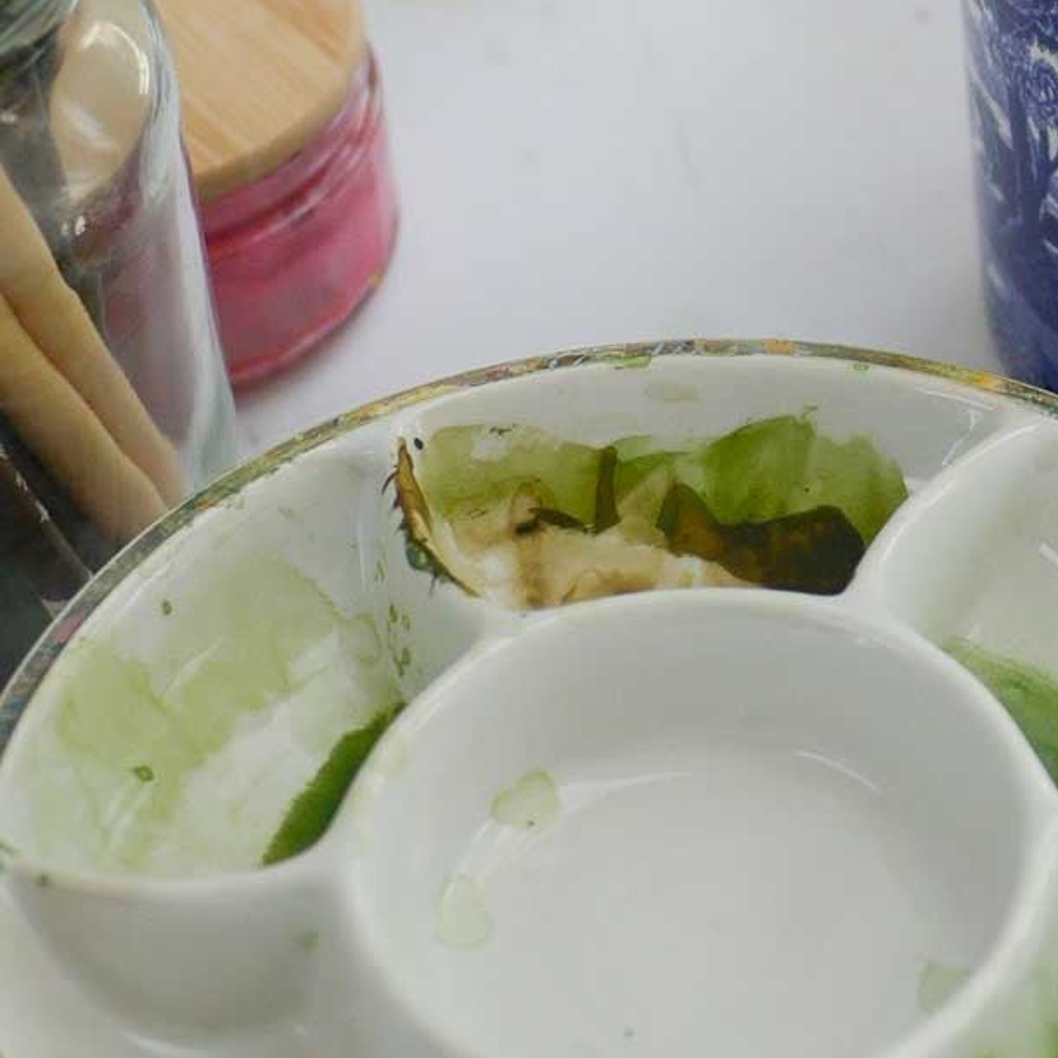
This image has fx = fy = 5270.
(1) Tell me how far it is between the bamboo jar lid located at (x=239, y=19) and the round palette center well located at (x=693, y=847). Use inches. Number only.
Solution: 6.8
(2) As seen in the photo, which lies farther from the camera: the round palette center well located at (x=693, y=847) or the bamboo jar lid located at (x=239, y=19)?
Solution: bamboo jar lid
